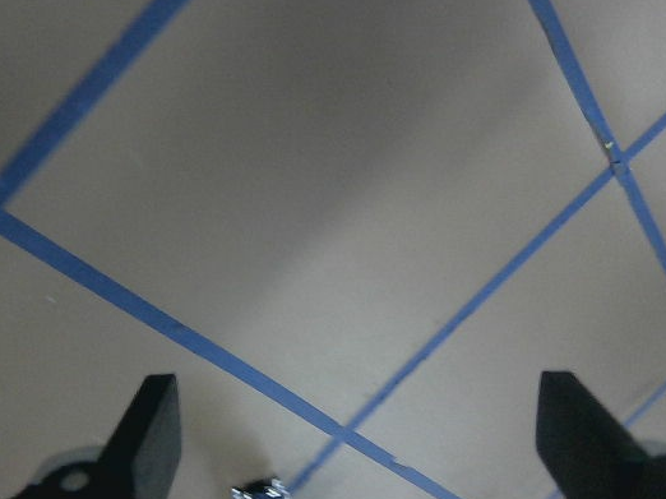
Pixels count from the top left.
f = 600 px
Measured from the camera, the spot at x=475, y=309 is 14 inches away.
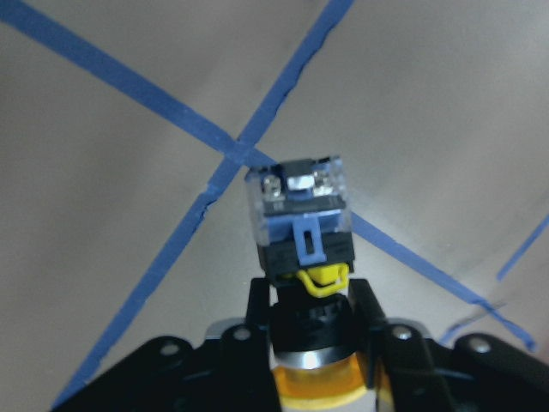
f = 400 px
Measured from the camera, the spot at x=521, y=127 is 10 inches away.
